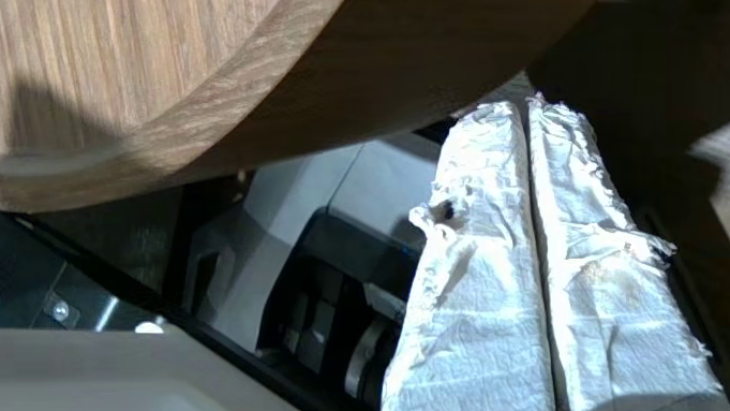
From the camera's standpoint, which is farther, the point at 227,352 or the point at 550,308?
the point at 227,352

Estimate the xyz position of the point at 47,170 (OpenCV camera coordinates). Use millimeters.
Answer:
(-96, -11, 227)

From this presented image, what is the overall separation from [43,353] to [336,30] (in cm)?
23.1

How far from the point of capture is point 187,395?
365mm

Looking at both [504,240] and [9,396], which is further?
[9,396]

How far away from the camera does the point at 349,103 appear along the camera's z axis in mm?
204

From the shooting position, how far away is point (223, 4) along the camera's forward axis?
0.183 metres

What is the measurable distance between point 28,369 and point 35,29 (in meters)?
0.145

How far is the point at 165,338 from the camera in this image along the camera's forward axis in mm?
416

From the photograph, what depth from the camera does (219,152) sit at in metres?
0.193

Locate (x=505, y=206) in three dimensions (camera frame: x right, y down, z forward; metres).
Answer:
(0.019, 0.000, 0.093)

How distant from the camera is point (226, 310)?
0.709m

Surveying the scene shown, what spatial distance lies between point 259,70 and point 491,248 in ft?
0.328

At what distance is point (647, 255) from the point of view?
0.085 m

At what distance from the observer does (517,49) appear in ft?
0.839

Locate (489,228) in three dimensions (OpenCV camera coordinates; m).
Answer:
(0.017, 0.003, 0.091)

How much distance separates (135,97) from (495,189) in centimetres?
14.4

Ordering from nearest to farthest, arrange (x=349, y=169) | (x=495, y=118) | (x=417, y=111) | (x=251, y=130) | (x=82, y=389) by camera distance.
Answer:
(x=495, y=118), (x=251, y=130), (x=417, y=111), (x=82, y=389), (x=349, y=169)

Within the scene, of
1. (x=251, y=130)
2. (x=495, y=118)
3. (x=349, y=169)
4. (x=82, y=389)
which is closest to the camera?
(x=495, y=118)

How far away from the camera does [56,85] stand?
0.228 m

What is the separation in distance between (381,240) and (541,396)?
20.26 inches

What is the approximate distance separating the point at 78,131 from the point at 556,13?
167 mm

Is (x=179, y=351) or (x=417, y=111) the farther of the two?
(x=179, y=351)
